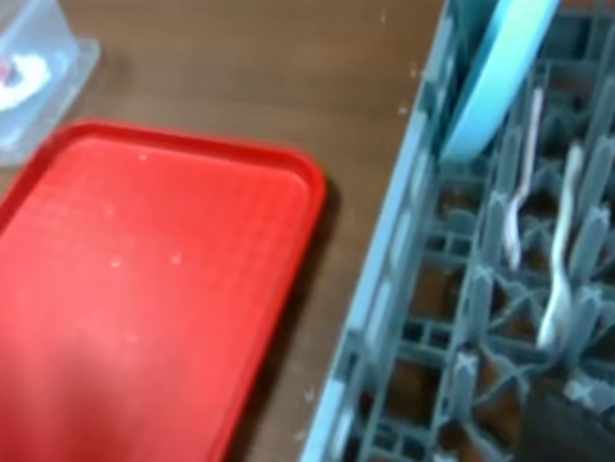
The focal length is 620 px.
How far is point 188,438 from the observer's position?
415mm

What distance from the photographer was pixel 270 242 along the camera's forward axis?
1.614 ft

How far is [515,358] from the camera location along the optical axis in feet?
1.33

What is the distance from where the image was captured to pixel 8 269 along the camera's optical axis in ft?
1.70

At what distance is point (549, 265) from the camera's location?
43.4 centimetres

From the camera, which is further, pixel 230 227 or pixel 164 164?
pixel 164 164

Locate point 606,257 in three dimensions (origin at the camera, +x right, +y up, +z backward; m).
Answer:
(0.193, -0.016, -0.432)

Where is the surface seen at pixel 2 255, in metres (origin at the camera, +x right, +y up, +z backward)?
(-0.276, -0.023, -0.528)

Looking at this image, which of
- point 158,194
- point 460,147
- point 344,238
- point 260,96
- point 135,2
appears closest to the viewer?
point 460,147

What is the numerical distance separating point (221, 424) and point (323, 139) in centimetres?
25.8

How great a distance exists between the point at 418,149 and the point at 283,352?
16.8cm

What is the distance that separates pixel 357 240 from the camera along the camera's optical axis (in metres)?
0.48

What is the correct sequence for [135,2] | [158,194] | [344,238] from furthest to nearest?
[135,2]
[158,194]
[344,238]

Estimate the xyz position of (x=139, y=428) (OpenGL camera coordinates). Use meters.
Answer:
(-0.117, -0.136, -0.422)

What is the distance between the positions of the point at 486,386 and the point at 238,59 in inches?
15.71

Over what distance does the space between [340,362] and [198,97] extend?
1.193 ft

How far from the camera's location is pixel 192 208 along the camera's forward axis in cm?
52.4

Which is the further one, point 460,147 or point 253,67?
point 253,67

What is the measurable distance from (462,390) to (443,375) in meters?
0.03

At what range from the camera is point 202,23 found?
673 mm

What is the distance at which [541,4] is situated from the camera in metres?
0.34

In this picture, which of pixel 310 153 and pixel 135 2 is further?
pixel 135 2

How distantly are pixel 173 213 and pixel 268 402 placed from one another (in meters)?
0.19
